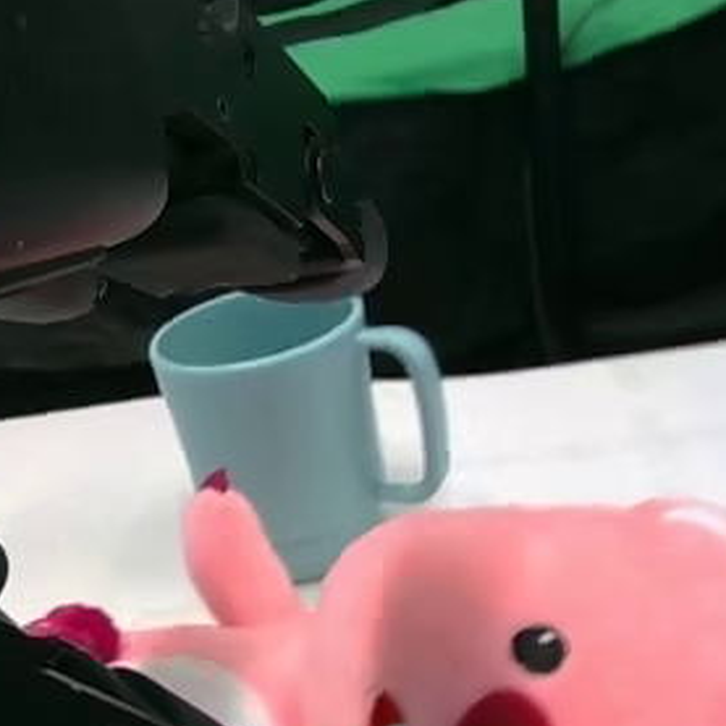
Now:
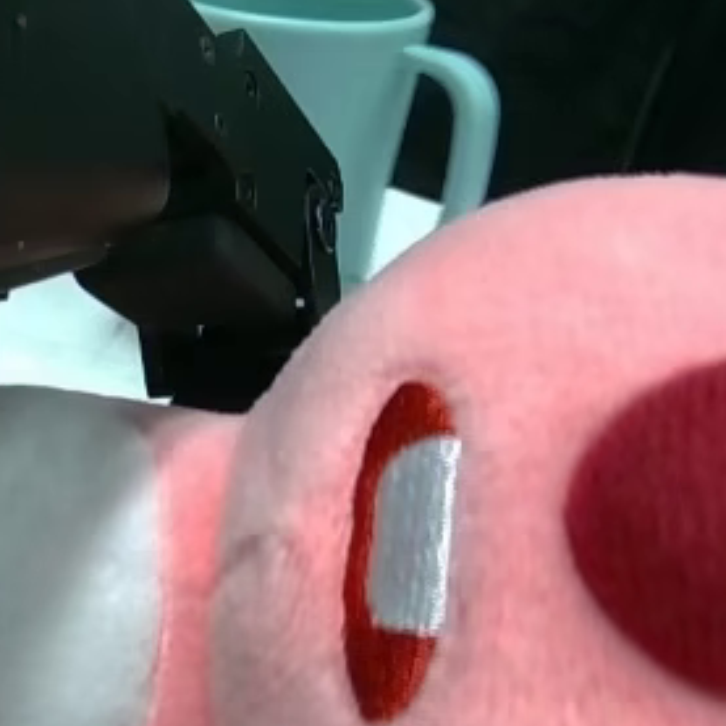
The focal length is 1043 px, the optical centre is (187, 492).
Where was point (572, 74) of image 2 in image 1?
[460, 209]
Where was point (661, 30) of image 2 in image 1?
[514, 152]
